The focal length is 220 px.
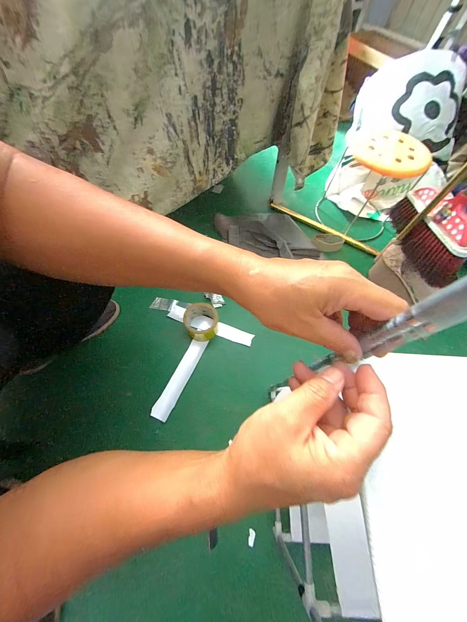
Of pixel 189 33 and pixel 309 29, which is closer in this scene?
pixel 189 33

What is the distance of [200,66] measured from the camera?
1.352 feet

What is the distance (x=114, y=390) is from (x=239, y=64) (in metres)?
0.78

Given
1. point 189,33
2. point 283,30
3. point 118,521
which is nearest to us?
point 118,521

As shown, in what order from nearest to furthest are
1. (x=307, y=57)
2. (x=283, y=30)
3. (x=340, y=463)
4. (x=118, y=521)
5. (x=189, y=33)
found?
(x=340, y=463) → (x=118, y=521) → (x=189, y=33) → (x=283, y=30) → (x=307, y=57)

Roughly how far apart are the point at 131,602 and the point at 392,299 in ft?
2.30

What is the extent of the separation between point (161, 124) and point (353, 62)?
4.300ft

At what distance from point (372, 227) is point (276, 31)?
683mm

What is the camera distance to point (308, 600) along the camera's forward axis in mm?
267

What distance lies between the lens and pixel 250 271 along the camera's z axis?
0.18 metres

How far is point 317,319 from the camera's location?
0.571 feet

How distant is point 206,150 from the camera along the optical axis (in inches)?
21.27

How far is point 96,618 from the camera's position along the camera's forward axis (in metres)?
0.40

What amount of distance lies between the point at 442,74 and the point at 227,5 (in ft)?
2.83

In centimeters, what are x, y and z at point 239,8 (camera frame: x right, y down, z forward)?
(1.1, -54.0, 38.7)

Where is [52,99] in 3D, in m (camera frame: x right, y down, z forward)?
(-0.295, -0.345, 0.353)

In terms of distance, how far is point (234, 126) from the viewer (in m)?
0.54

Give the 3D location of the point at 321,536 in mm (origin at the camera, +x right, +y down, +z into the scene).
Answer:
(174, 446, 428)

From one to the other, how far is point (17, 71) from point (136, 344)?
53.6cm

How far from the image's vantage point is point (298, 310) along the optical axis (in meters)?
0.17

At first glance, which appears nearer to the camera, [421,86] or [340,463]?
[340,463]

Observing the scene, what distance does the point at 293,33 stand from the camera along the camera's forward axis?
16.92 inches
